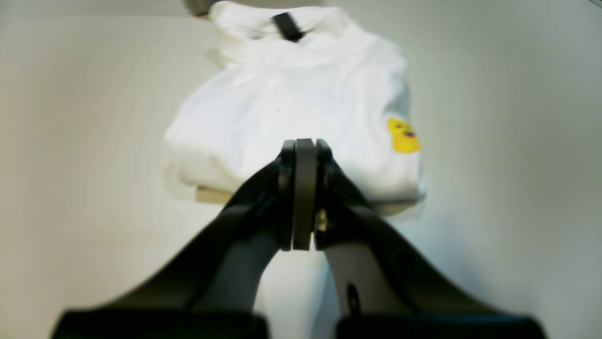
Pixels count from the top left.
farther from camera: the surface at <71, 37> or the surface at <561, 120>? -> The surface at <71, 37>.
What's the distance to the surface at <546, 254> from the camera position? -> 0.204 metres.
Which is the more distant of the surface at <9, 182> and the surface at <108, 67>? -> The surface at <108, 67>.
Along the viewing direction, how far away is the surface at <468, 116>? -> 0.281 metres.
Given 0.1 metres, is the surface at <114, 156> nearer the camera than that? Yes or no? -> No.
The surface at <108, 67> from the surface at <114, 156>, distance? -> 0.131 metres.
What is the true 3D distance from the surface at <71, 37> to the surface at <546, 254>? -> 0.562 metres.
